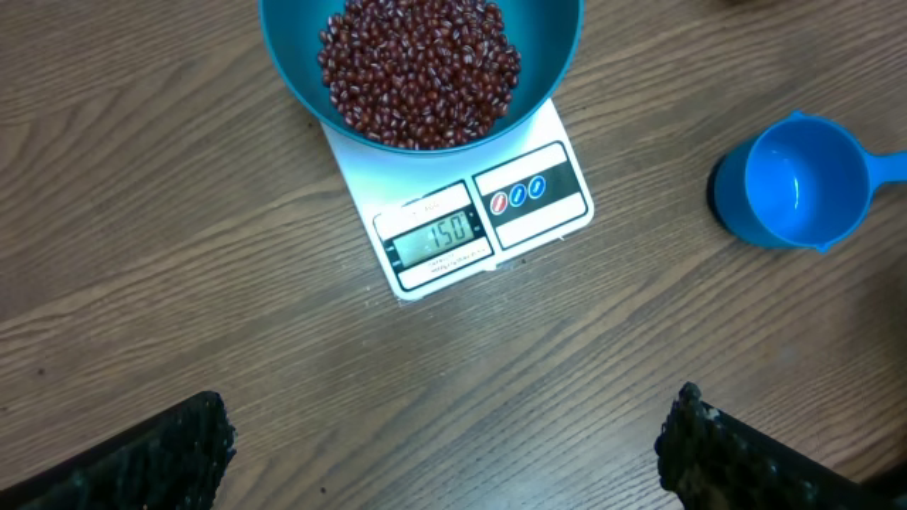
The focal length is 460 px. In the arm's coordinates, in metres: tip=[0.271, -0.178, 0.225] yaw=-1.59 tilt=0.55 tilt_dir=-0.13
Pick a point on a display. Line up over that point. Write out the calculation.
Display: at (445, 233)
Going straight down, the gripper lands at: (431, 332)
Gap right in the picture ~ 0.009 m
Gap up in the picture ~ 0.069 m
Picture right, in the arm's axes = (cos(yaw), sin(yaw)) = (cos(-1.59), sin(-1.59)) = (-0.019, -1.000)
Picture up, in the arm's axes = (-sin(yaw), cos(yaw)) = (1.000, -0.019)
Move = gap right * picture right + gap up * picture up = 0.009 * (-0.019, -1.000) + 0.069 * (1.000, -0.019) = (0.069, -0.010) m
New position = tip + move = (0.271, -0.178) + (0.069, -0.010) = (0.340, -0.188) m
Distance to move = sqrt(0.069**2 + (-0.010)**2) = 0.070 m
Lined up already (within 0.02 m)? 0.070 >= 0.02, so no
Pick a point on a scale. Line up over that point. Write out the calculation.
Scale: at (464, 207)
Going straight down, the gripper lands at: (431, 332)
Gap right in the picture ~ 0.020 m
Gap up in the picture ~ 0.086 m
Picture right, in the arm's axes = (cos(yaw), sin(yaw)) = (cos(-1.59), sin(-1.59)) = (-0.019, -1.000)
Picture up, in the arm's axes = (-sin(yaw), cos(yaw)) = (1.000, -0.019)
Move = gap right * picture right + gap up * picture up = 0.020 * (-0.019, -1.000) + 0.086 * (1.000, -0.019) = (0.086, -0.022) m
New position = tip + move = (0.271, -0.178) + (0.086, -0.022) = (0.357, -0.200) m
Distance to move = sqrt(0.086**2 + (-0.022)**2) = 0.089 m
Lined up already (within 0.02 m)? 0.089 >= 0.02, so no
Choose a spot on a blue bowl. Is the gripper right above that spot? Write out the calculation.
Blue bowl: at (543, 21)
Going straight down, the gripper lands at: (431, 332)
Gap right in the picture ~ 0.064 m
Gap up in the picture ~ 0.193 m
Picture right, in the arm's axes = (cos(yaw), sin(yaw)) = (cos(-1.59), sin(-1.59)) = (-0.019, -1.000)
Picture up, in the arm's axes = (-sin(yaw), cos(yaw)) = (1.000, -0.019)
Move = gap right * picture right + gap up * picture up = 0.064 * (-0.019, -1.000) + 0.193 * (1.000, -0.019) = (0.192, -0.068) m
New position = tip + move = (0.271, -0.178) + (0.192, -0.068) = (0.463, -0.246) m
Distance to move = sqrt(0.192**2 + (-0.068)**2) = 0.204 m
Lined up (within 0.02 m)? 0.204 >= 0.02, so no
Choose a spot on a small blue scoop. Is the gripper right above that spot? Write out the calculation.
Small blue scoop: at (798, 179)
Going straight down, the gripper lands at: (431, 332)
Gap right in the picture ~ 0.278 m
Gap up in the picture ~ 0.117 m
Picture right, in the arm's axes = (cos(yaw), sin(yaw)) = (cos(-1.59), sin(-1.59)) = (-0.019, -1.000)
Picture up, in the arm's axes = (-sin(yaw), cos(yaw)) = (1.000, -0.019)
Move = gap right * picture right + gap up * picture up = 0.278 * (-0.019, -1.000) + 0.117 * (1.000, -0.019) = (0.112, -0.280) m
New position = tip + move = (0.271, -0.178) + (0.112, -0.280) = (0.383, -0.458) m
Distance to move = sqrt(0.112**2 + (-0.280)**2) = 0.302 m
Lined up (within 0.02 m)? 0.302 >= 0.02, so no
